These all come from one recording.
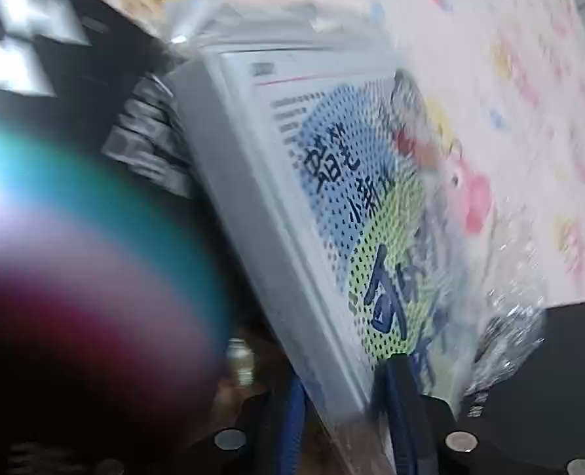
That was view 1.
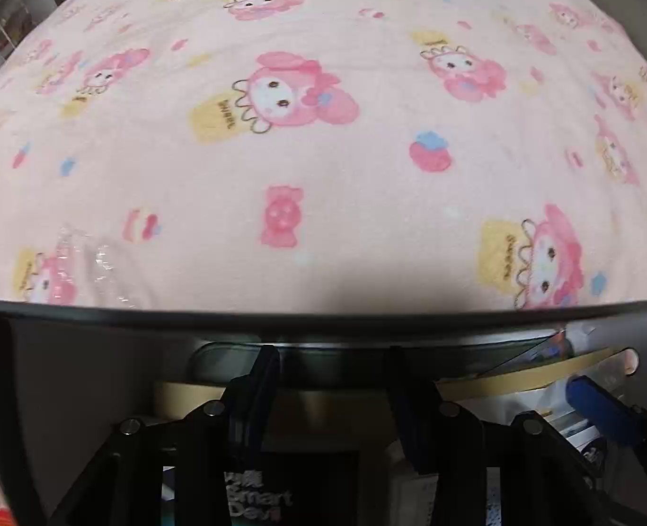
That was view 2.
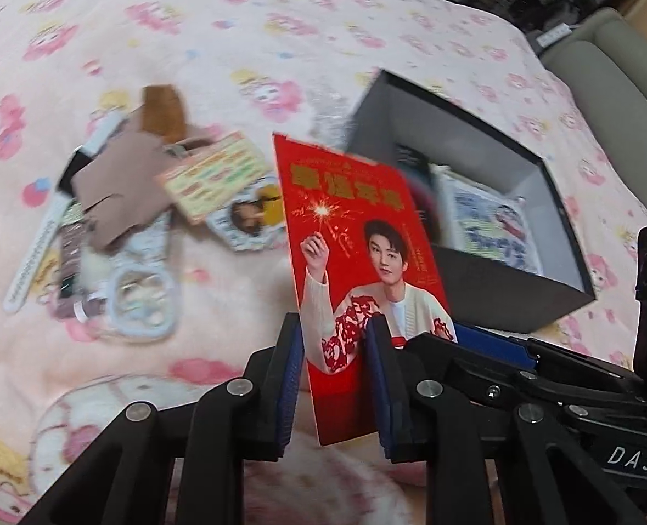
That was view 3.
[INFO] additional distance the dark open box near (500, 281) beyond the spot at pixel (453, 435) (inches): 8
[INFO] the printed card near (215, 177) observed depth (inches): 11
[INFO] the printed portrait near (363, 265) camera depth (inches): 6
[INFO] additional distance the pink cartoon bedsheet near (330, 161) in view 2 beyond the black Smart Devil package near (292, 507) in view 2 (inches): 3
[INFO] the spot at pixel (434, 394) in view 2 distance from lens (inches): 3
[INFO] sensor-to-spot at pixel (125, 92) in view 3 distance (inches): 12
